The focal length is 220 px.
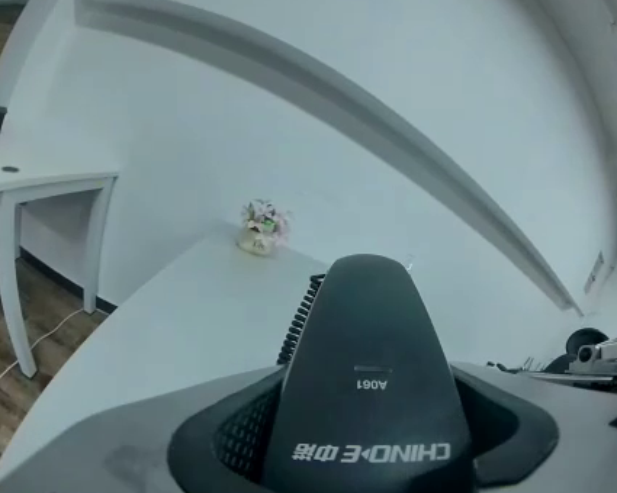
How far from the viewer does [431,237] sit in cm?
103.6

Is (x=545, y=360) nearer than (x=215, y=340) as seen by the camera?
No

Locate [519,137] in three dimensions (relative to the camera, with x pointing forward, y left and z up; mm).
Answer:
(760, -1069, 622)

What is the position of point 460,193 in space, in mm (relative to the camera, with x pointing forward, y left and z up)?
(980, -803, 303)

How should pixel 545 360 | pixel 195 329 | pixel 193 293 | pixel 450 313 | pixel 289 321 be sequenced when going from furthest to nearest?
pixel 545 360 → pixel 450 313 → pixel 289 321 → pixel 193 293 → pixel 195 329

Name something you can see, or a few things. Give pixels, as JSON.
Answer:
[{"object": "coiled cord", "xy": [302, 316]}]

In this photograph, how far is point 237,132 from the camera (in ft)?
2.816

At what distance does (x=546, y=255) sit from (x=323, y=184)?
5.383ft

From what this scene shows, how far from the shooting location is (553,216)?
0.905m

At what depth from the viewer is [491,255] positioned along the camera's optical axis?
1100 mm

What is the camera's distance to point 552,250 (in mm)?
980

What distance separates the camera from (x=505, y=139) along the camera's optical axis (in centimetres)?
76.5

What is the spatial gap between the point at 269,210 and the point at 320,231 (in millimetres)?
330

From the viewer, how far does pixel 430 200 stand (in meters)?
0.984

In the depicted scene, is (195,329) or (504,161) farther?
(504,161)

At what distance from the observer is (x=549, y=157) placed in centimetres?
79.2

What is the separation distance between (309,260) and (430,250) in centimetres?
65.0

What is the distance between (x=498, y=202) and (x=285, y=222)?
106.0 centimetres
